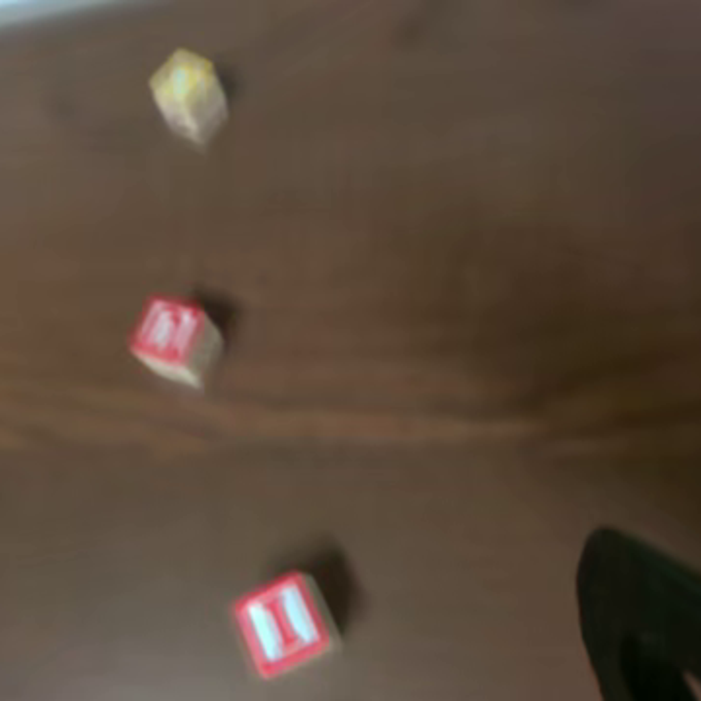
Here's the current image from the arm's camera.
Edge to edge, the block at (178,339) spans 4.3 cm.
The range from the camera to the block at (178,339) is 30.7 cm.
